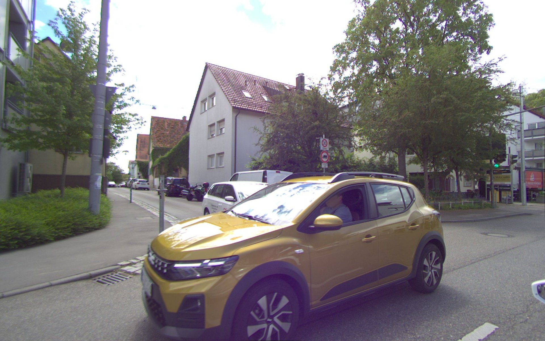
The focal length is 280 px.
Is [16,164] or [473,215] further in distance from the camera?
[16,164]

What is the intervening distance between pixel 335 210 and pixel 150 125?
1997 inches

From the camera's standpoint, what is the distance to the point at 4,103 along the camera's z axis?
1163 centimetres

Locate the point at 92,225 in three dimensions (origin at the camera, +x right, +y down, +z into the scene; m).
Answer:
(-5.33, 1.49, 8.19)

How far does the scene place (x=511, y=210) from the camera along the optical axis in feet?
45.5

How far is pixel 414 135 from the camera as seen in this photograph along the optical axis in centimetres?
1383

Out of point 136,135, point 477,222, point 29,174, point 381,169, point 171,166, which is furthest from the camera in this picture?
point 136,135

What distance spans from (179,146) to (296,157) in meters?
25.6

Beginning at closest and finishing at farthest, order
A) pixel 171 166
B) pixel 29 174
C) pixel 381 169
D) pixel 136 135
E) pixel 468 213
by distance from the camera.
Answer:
pixel 468 213 → pixel 29 174 → pixel 381 169 → pixel 171 166 → pixel 136 135

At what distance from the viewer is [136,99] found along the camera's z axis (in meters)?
13.9

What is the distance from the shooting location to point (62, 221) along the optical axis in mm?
7274

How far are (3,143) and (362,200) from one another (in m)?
14.6

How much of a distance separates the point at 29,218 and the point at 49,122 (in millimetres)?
6173

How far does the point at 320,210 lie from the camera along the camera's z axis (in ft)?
15.3

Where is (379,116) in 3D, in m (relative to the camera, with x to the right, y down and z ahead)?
(5.16, -2.66, 13.78)

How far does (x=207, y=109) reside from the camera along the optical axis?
26.3 m

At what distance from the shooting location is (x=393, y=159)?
2656 centimetres

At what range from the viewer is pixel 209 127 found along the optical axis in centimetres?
2647

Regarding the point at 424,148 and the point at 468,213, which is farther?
the point at 424,148

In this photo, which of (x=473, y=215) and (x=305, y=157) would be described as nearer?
(x=473, y=215)

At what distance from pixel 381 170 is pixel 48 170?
2370 centimetres

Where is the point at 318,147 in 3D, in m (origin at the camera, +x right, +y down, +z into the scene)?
(2.09, -1.18, 13.47)

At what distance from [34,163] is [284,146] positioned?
13512 mm
